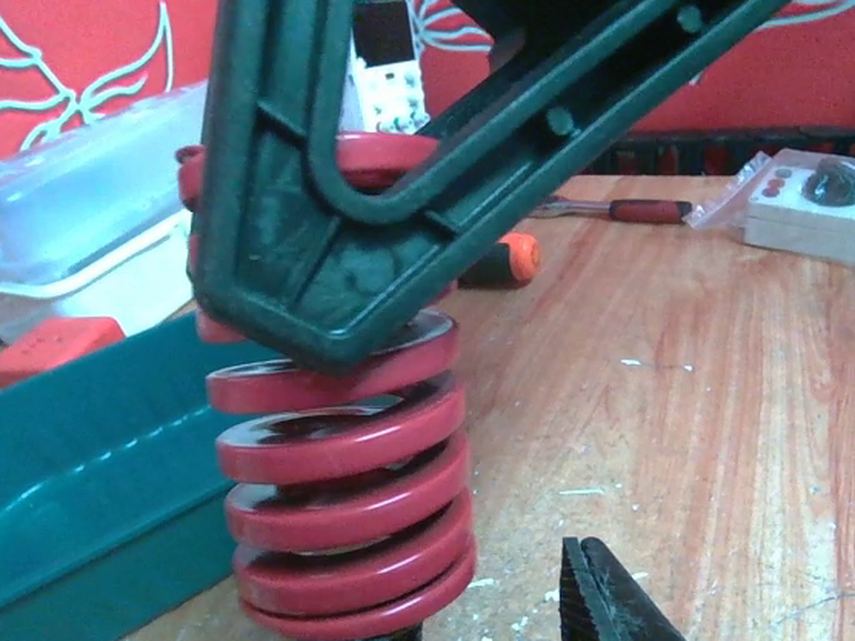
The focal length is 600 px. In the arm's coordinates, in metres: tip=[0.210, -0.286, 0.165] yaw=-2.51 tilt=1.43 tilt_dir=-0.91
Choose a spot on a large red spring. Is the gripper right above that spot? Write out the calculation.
Large red spring: pixel (348, 501)
Spot straight below the gripper: (488, 565)
Error right in the image ≈ -0.008 m
Error up in the image ≈ -0.018 m (measured parallel to the ground, though from here the point appears above the landing spot)
Image right, in the arm's axes = (cos(yaw), sin(yaw)) = (cos(-2.51), sin(-2.51)) = (-0.807, -0.590)
Image up, in the arm's axes = (-sin(yaw), cos(yaw)) = (0.590, -0.807)
Move = error right × image right + error up × image up = -0.008 × (-0.807, -0.590) + (-0.018) × (0.590, -0.807) = (-0.004, 0.019) m
New position = tip + move = (0.210, -0.286) + (-0.004, 0.019) = (0.206, -0.267) m
Distance to move = √((-0.004)² + 0.019²) = 0.019 m
Lined up (within 0.02 m)? 0.019 < 0.02, so yes
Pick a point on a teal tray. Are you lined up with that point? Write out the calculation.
Teal tray: pixel (54, 489)
Spot straight below the gripper: (488, 565)
Error right in the image ≈ -0.280 m
Error up in the image ≈ 0.180 m
Image right, in the arm's axes = (cos(yaw), sin(yaw)) = (cos(-2.51), sin(-2.51)) = (-0.807, -0.590)
Image up, in the arm's axes = (-sin(yaw), cos(yaw)) = (0.590, -0.807)
Move = error right × image right + error up × image up = -0.280 × (-0.807, -0.590) + 0.180 × (0.590, -0.807) = (0.332, 0.020) m
New position = tip + move = (0.210, -0.286) + (0.332, 0.020) = (0.542, -0.266) m
Distance to move = √(0.332² + 0.020²) = 0.333 m
Lined up (within 0.02 m)? 0.333 ≥ 0.02, so no
